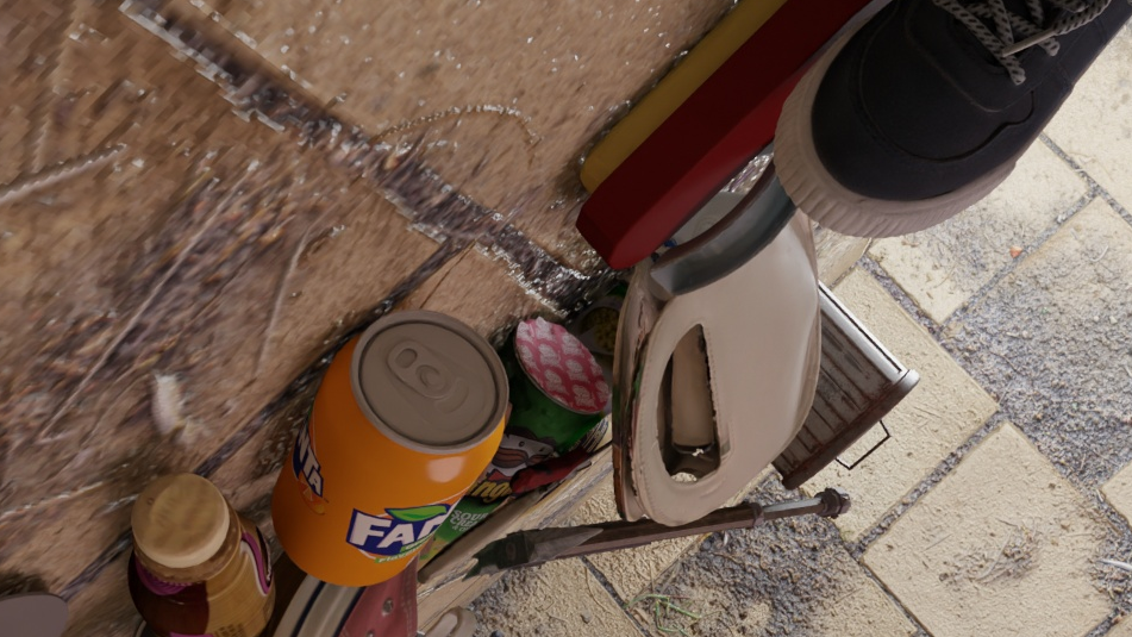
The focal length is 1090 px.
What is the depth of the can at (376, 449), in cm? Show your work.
Edges: (451, 316), (331, 583)
True size ≈ 13.3 cm
Apparent size = √((451 − 331)² + (583 − 316)²) = 293 px
Depth = focal length × true size / apparent size = 1090 × 13.3 / 293 = 49.5 cm
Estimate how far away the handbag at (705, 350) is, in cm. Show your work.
Edges: (804, 216), (625, 518)
True size ≈ 21.7 cm
Apparent size = √((804 − 625)² + (518 − 216)²) = 351 px
Depth = focal length × true size / apparent size = 1090 × 21.7 / 351 = 67.4 cm
